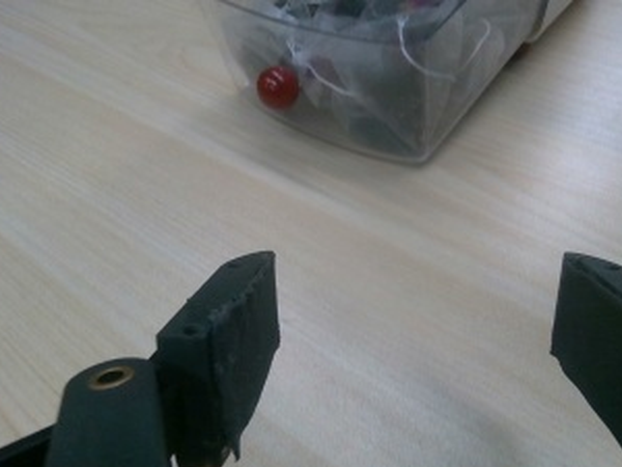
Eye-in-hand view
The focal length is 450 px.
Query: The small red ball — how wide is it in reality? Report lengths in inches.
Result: 0.7
